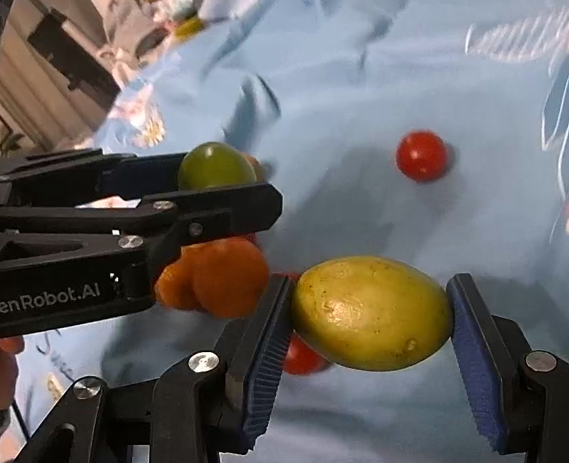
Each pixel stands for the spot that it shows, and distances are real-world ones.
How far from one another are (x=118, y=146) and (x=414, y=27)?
0.36m

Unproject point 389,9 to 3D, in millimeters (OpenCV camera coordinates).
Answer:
(98, -222, 360)

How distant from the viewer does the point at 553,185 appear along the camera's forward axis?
0.603 ft

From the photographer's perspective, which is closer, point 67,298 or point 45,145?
point 67,298

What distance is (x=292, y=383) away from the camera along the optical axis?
0.653 feet

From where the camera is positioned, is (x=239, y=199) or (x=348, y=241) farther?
(x=348, y=241)

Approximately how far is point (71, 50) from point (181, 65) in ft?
3.16

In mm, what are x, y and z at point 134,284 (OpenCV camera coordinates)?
(-38, 14, 99)

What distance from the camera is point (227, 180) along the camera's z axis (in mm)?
162

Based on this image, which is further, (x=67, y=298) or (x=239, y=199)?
(x=239, y=199)

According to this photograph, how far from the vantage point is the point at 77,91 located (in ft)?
5.69

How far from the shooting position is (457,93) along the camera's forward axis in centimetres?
25.8

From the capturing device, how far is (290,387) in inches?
7.80

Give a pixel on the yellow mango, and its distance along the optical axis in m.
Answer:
(371,312), 0.103 m

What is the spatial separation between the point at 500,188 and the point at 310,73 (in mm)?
196

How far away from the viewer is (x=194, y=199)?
13.3 centimetres

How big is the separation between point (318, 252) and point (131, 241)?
156mm

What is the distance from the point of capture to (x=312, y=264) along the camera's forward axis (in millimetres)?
243
